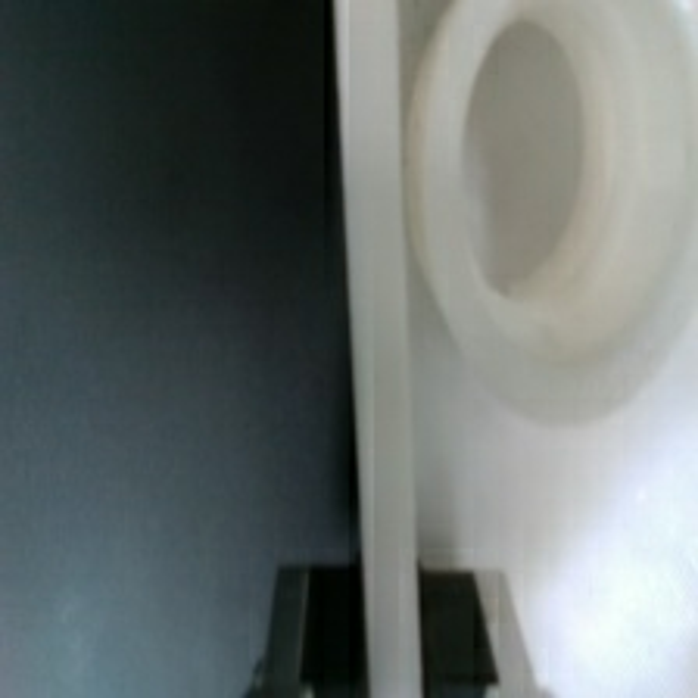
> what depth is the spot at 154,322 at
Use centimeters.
approx. 10.2 centimeters
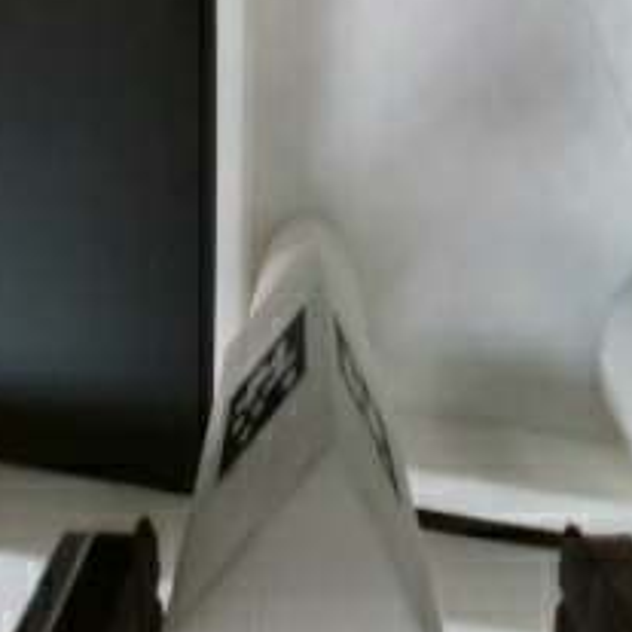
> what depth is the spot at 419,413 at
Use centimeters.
approx. 16.6 centimeters
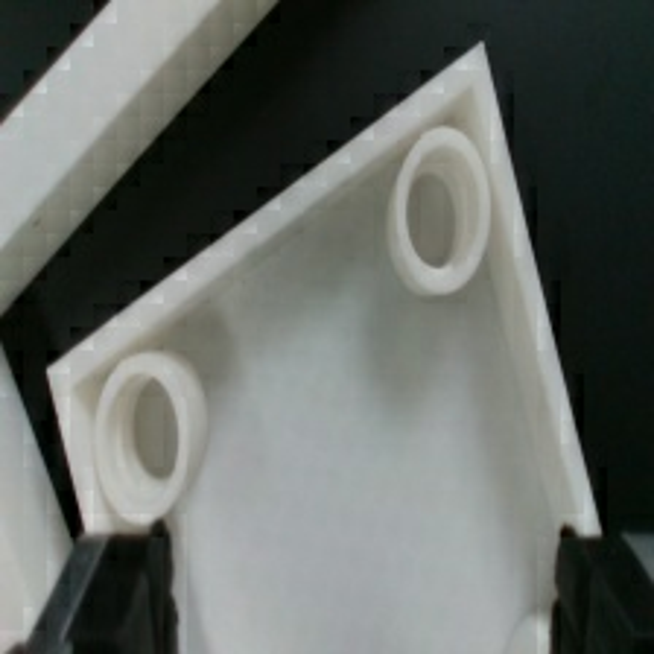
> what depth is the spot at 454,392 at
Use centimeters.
approx. 18.8 centimeters
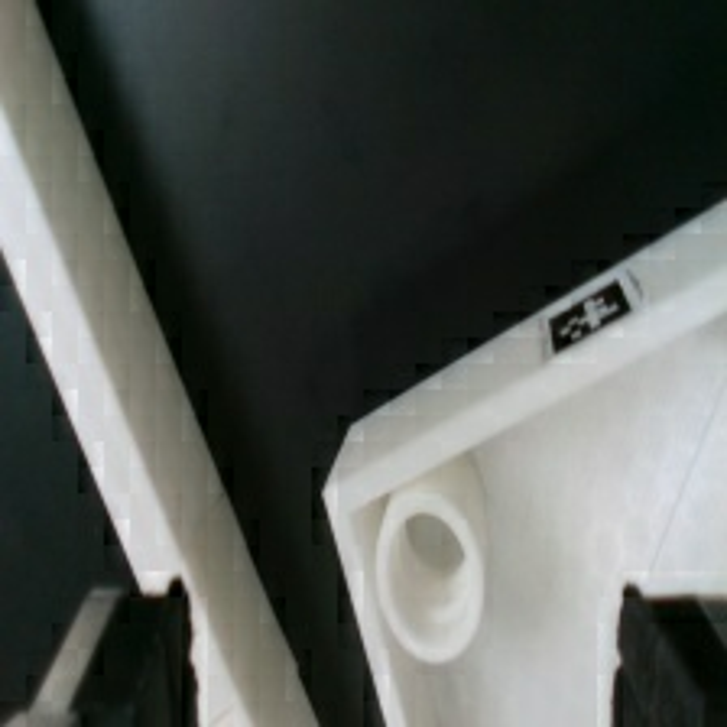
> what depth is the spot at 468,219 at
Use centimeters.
approx. 16.3 centimeters
